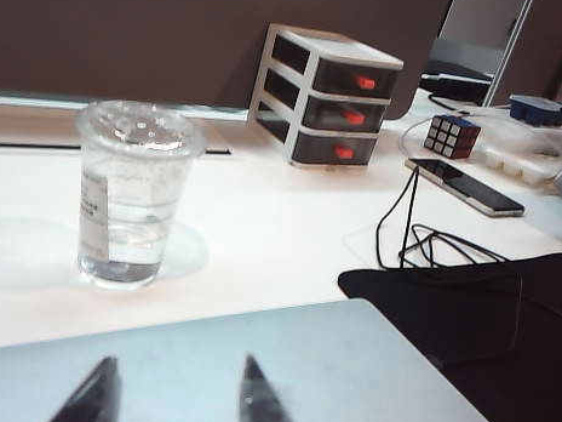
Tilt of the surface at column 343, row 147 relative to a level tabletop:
90°
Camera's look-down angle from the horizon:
26°
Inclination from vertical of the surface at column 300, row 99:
1°
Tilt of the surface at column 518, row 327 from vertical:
89°
